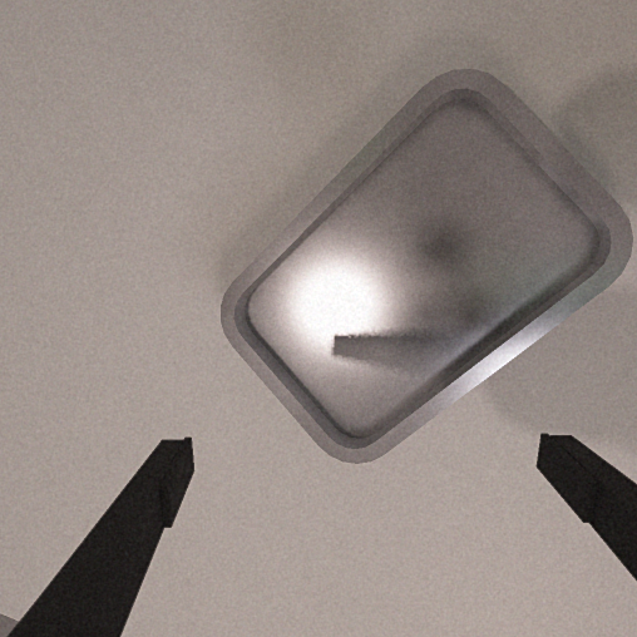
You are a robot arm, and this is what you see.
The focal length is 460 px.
Could you tell me how far apart the spot at pixel column 573, row 276 and the tray seen at column 424, row 267 really are?
A. 20 mm B. 44 mm C. 65 mm D. 30 mm
=> C
Check: the tray seen at column 424, row 267 nearer than 500 mm to camera?
A. Yes B. No
=> A
Find the difference in distance from the camera, the spot at pixel column 296, row 487 versus the spot at pixel column 573, row 276.
A. 51 mm B. 27 mm
=> A
Farther one, the spot at pixel column 207, row 251 or the spot at pixel column 544, row 360?
A. the spot at pixel column 544, row 360 B. the spot at pixel column 207, row 251
=> B
700 mm: is the spot at pixel column 104, row 409 farther than that from the camera?
A. No B. Yes
=> A
